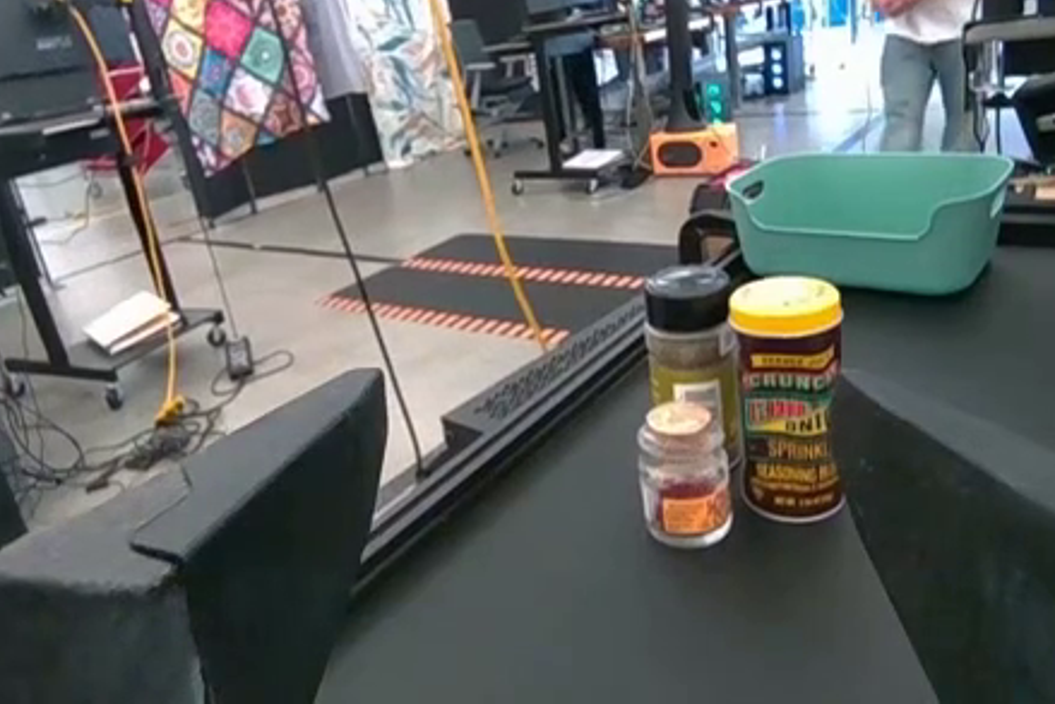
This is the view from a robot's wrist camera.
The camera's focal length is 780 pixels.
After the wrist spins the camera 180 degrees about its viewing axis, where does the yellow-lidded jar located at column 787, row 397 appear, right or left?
left
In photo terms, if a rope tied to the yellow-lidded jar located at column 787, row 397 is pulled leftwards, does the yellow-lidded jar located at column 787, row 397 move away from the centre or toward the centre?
toward the centre
